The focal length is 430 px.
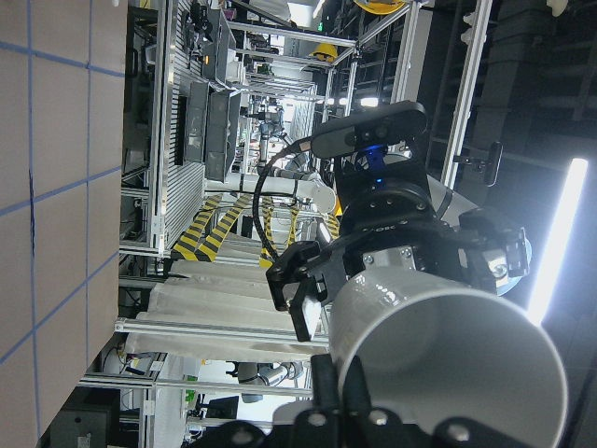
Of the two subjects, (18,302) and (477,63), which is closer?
(18,302)

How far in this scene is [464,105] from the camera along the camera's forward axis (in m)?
1.193

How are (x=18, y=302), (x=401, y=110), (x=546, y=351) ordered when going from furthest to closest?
(x=18, y=302), (x=401, y=110), (x=546, y=351)

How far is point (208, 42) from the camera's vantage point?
2084 mm

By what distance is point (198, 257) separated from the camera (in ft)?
6.561

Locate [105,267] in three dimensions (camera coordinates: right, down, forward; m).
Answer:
(-0.520, 0.111, 1.152)

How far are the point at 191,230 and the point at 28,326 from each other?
1590 mm

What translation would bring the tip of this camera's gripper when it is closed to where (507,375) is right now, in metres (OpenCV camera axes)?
(0.065, -0.001, 0.002)

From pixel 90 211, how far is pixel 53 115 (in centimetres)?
28.5

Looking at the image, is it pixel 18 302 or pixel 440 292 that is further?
pixel 18 302

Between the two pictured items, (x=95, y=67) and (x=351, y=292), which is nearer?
(x=351, y=292)

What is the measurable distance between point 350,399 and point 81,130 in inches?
37.26

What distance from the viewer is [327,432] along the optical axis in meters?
0.108

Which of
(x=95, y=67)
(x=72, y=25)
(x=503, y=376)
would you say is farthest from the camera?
(x=95, y=67)

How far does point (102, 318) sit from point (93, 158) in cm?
45.1

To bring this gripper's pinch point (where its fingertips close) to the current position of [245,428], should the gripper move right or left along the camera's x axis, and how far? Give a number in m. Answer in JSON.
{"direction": "left", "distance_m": 0.026}

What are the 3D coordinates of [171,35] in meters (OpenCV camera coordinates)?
(-0.499, -0.730, 1.662)

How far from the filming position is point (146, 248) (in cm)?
185.9

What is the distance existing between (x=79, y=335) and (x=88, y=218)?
0.279m

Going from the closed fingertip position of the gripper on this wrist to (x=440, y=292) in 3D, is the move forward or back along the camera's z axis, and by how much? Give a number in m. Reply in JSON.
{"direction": "back", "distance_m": 0.021}

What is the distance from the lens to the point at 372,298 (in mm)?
160

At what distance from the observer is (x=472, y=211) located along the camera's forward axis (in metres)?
0.288

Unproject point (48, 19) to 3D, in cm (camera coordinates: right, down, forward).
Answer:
(-42.1, -34.5, 71.9)

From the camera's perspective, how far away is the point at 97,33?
3.043 feet

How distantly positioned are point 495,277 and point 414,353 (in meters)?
0.057

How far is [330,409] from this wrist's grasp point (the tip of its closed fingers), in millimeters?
40

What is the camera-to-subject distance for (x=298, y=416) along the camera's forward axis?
11.5 cm
